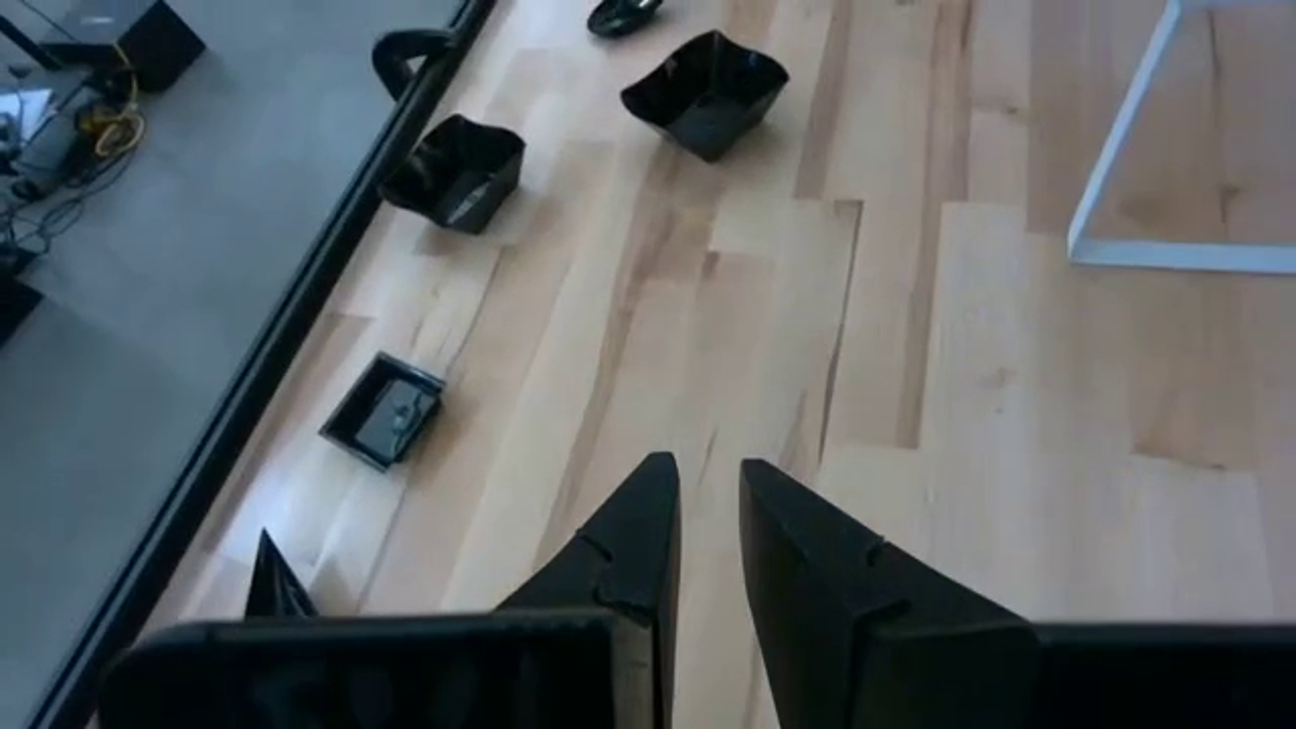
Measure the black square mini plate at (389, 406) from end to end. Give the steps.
True size ≈ 6.2 cm
Opposite edges: (354, 454), (416, 369)
Size in the image = √((416 - 354)² + (454 - 369)²) = 105 px
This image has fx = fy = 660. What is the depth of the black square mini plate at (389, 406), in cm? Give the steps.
Depth = focal length × true size / size in the image = 660 × 6.2 / 105 = 39.0 cm
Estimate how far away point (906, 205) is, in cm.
38.2
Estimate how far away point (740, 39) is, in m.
0.494
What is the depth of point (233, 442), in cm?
42.1
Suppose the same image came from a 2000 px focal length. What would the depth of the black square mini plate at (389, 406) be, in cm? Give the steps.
Depth = focal length × true size / size in the image = 2000 × 6.2 / 105 = 118.1 cm
